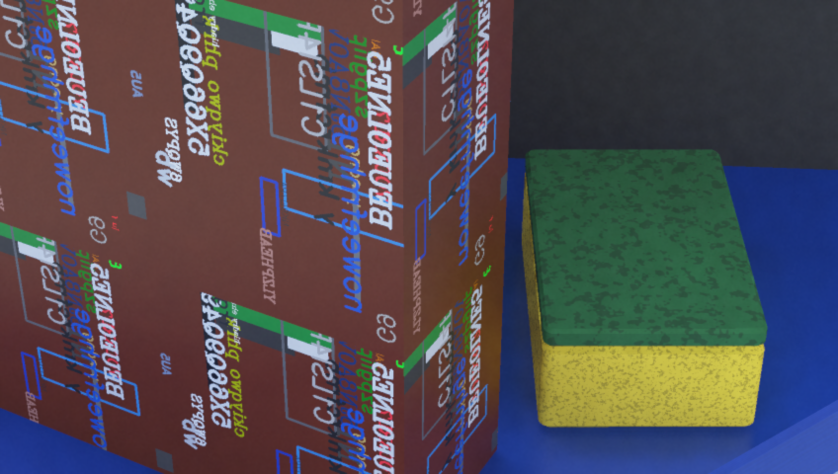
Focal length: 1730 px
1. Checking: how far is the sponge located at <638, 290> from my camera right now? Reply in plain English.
From the viewpoint of this photo, the sponge located at <638, 290> is 476 millimetres away.
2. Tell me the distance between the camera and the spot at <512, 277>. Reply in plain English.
In camera coordinates, the spot at <512, 277> has a depth of 541 millimetres.
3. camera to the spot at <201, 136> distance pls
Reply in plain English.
Judging by eye, the spot at <201, 136> is 393 millimetres from the camera.
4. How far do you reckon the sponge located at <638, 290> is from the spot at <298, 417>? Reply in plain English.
Going straight from the sponge located at <638, 290> to the spot at <298, 417> covers 107 millimetres.
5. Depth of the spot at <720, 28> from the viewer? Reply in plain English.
Looking through the camera, the spot at <720, 28> is about 565 millimetres away.
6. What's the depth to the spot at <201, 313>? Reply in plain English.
In camera coordinates, the spot at <201, 313> has a depth of 424 millimetres.
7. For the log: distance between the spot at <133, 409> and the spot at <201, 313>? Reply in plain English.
The 3D distance between the spot at <133, 409> and the spot at <201, 313> comes to 48 millimetres.
